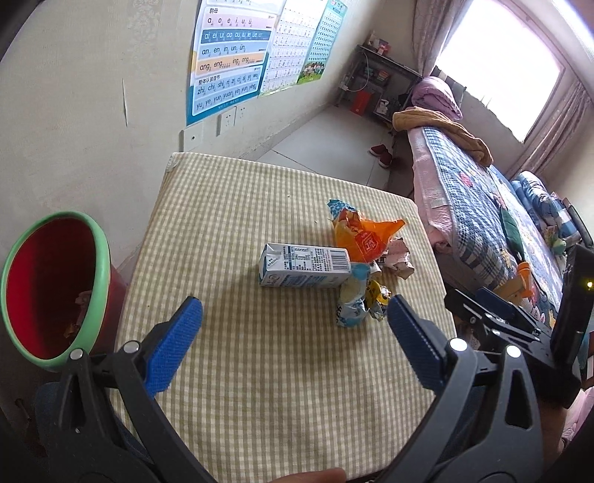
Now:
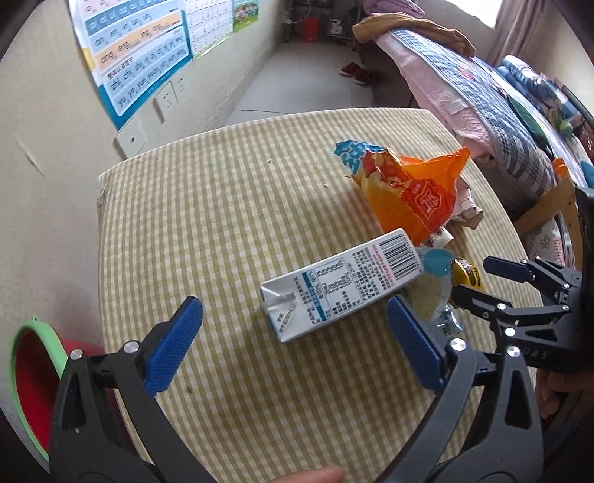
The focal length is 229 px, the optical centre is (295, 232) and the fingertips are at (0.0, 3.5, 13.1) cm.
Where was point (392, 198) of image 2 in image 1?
[349, 237]
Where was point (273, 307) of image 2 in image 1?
[268, 254]
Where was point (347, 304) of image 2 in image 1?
[304, 267]
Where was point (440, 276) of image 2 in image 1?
[360, 280]
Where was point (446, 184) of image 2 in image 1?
[382, 236]
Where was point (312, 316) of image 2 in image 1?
[285, 265]
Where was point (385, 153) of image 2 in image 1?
[355, 212]
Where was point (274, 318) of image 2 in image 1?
[268, 259]
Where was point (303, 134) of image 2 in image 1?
[315, 188]
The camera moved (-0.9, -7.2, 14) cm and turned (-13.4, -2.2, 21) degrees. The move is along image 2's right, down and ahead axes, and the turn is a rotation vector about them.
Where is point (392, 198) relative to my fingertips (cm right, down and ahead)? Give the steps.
Same point in image 1: (349, 237)
Lens distortion: too large to triangulate
Depth by eye ≈ 18.5 cm
Right of the camera ≈ 8.4 cm
Down from the camera ≈ -3.0 cm
From the fingertips = (right, down, depth) − fingertips = (8.4, -3.0, 18.5) − (0.0, 3.5, 13.1) = (8.4, -6.5, 5.4) cm
Between the fingers? no
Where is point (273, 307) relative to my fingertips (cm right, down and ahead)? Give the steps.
Same point in image 1: (268, 254)
Lens distortion: small
Without the rotation = (268, 254) rotated by (13.4, 2.2, -21) degrees = (277, 208)
Disparity in y = 208 − 307 = -99 px
Pixels from centre = 208 − 232 = -24 px
Depth = (focal length × move down − pixels from centre × move ahead) ÷ disparity = (229 × (-7.2) − (-24) × 14) ÷ (-99) = (-1648.8 − (-336)) ÷ (-99) = -1312.8 ÷ (-99) = 13.3 cm
Right of the camera ≈ -1.4 cm
Down from the camera ≈ 4.5 cm
From the fingertips = (right, down, depth) − fingertips = (-1.4, 4.5, 13.3) − (0.0, 3.5, 13.1) = (-1.4, 1.0, 0.2) cm
Between the fingers? maybe
